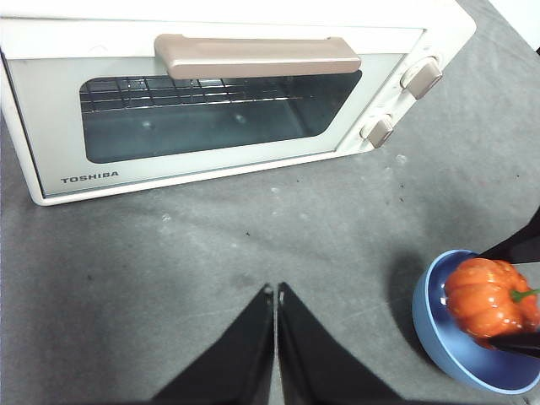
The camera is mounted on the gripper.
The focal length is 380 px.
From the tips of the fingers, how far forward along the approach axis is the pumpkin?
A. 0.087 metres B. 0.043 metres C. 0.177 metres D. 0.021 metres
C

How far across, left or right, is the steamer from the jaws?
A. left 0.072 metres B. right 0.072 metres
A

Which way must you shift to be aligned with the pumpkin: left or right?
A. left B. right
B

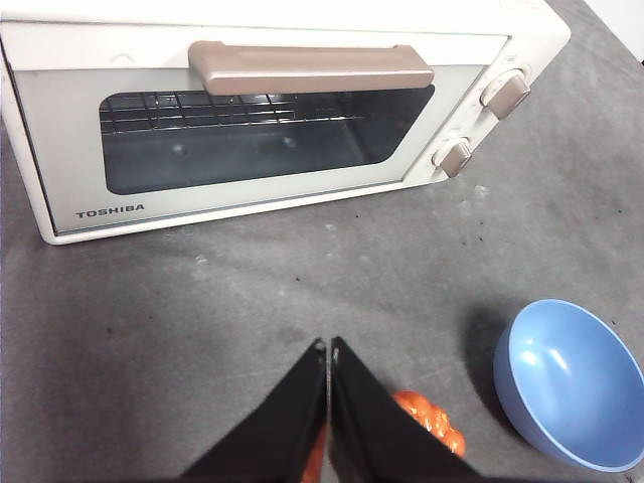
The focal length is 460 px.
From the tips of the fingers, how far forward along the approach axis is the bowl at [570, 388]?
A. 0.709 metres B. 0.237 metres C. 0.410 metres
B

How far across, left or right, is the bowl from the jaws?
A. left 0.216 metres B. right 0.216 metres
B

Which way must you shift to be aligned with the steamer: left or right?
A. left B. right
A

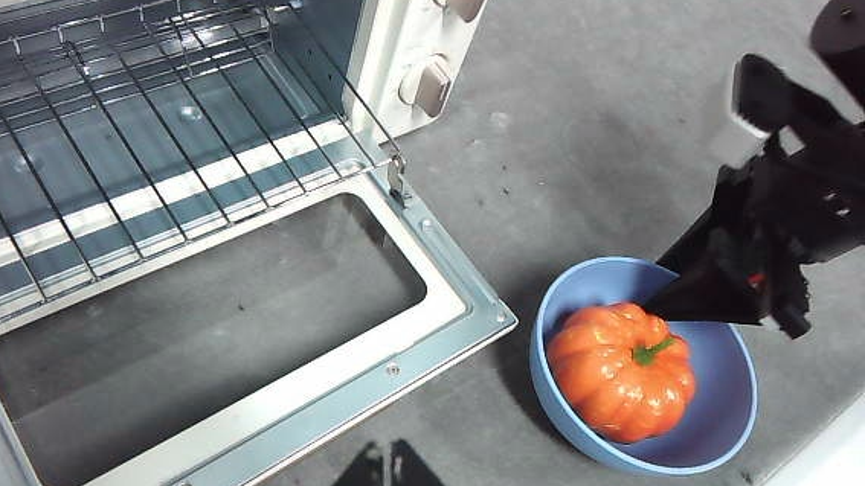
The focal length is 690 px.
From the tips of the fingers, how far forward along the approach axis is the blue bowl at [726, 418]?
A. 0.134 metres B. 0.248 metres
B

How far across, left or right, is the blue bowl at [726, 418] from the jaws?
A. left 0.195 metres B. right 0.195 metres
B

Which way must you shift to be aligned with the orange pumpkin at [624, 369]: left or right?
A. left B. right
B

